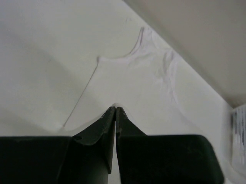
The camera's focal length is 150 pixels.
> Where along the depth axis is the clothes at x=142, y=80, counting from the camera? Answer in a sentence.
The camera is separated from the clothes at x=142, y=80 by 448 millimetres.
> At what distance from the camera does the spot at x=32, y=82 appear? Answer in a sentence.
The camera's distance to the spot at x=32, y=82 comes out to 293 millimetres.
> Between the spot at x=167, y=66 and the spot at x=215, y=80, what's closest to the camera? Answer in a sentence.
Looking at the spot at x=167, y=66 and the spot at x=215, y=80, the camera sits closer to the spot at x=167, y=66.
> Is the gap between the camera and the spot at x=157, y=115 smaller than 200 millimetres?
Nope.
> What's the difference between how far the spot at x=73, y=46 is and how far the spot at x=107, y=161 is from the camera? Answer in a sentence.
The distance from the camera to the spot at x=73, y=46 minus the distance to the spot at x=107, y=161 comes out to 292 millimetres.
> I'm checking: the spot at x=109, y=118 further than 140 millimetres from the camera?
Nope.
